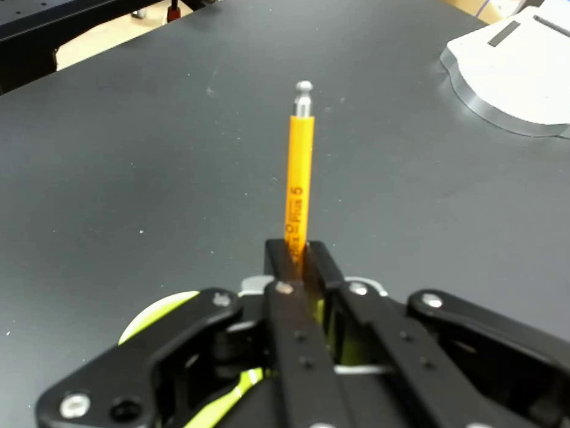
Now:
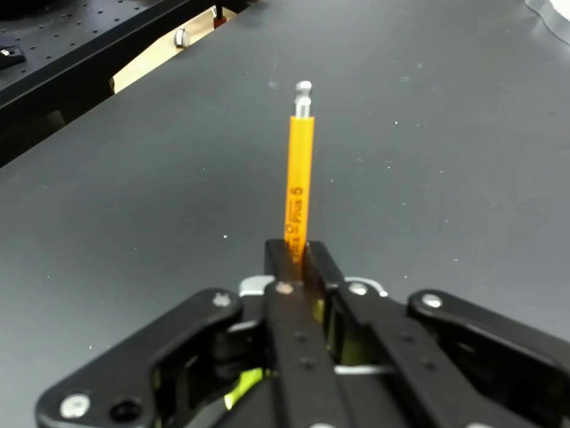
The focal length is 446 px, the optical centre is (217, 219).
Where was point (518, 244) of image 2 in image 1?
[388, 273]
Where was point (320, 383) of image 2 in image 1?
on the gripper
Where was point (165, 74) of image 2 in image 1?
[110, 61]
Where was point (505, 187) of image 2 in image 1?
[389, 223]
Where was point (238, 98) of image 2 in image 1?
[176, 100]
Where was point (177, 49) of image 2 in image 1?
[126, 36]
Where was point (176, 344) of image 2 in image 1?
on the gripper
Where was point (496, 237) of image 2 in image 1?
[372, 264]
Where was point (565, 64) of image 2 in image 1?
[461, 122]
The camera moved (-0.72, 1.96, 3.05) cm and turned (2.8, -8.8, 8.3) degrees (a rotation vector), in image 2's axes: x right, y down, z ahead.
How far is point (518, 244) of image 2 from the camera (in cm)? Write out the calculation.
In image 1: (388, 273)
Lens distortion: small
Without the rotation = (388, 273) rotated by (-2.8, 8.8, -8.3) degrees = (482, 268)
Parallax in x = 482 - 518 = -36 px
Pixels from centre = 482 - 217 = 265 px
Depth = (focal length * move right - pixels from centre * move ahead) / parallax = (446 * (-0.72) - 265 * 3.05) / (-36) = (-321.12 - 808.25) / (-36) = -1129.37 / (-36) = 31.4 cm
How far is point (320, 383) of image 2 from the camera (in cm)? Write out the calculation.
In image 1: it moves with the camera, so can't triangulate
Estimated depth: about 8.2 cm
